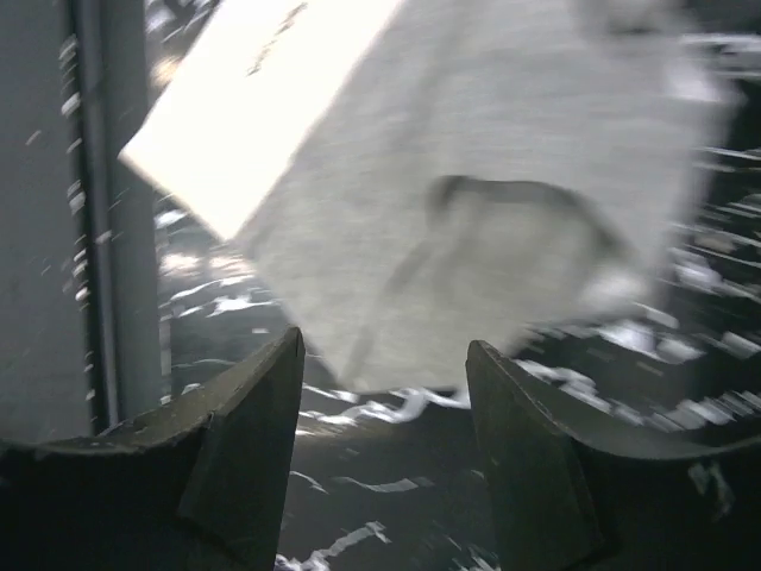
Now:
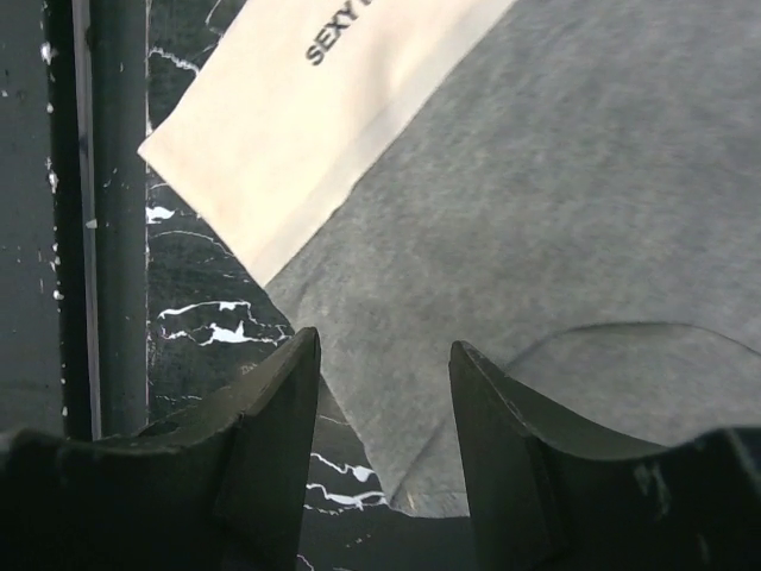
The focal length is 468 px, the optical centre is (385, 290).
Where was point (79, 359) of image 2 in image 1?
[98, 349]
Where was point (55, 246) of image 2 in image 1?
[75, 257]
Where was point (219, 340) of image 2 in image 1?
[229, 309]
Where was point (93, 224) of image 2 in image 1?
[106, 236]
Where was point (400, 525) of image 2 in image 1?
[381, 430]
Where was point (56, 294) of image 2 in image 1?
[79, 295]
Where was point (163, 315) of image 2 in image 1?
[175, 298]
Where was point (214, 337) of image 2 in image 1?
[225, 307]
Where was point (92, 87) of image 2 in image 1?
[102, 128]
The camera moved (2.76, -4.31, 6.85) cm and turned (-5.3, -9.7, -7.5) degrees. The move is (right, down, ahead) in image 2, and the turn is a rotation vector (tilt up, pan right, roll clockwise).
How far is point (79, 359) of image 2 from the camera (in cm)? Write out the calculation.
In image 1: (98, 349)
Lens distortion: small
Without the rotation = (98, 349) rotated by (5.3, 9.7, 7.5) degrees = (196, 273)
Parallax in x = 196 - 79 = 117 px
Pixels from centre = 196 - 385 = -189 px
Depth = (focal length * move right - pixels from centre * move ahead) / parallax = (468 * 2.76 - (-189) * 6.85) / 117 = (1291.68 - (-1294.65)) / 117 = 2586.33 / 117 = 22.1 cm
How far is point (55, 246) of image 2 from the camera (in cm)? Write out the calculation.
In image 1: (75, 257)
Lens distortion: small
Without the rotation = (75, 257) rotated by (5.3, 9.7, 7.5) degrees = (184, 186)
Parallax in x = 184 - 55 = 129 px
Pixels from centre = 184 - 385 = -201 px
Depth = (focal length * move right - pixels from centre * move ahead) / parallax = (468 * 2.76 - (-201) * 6.85) / 129 = (1291.68 - (-1376.85)) / 129 = 2668.53 / 129 = 20.7 cm
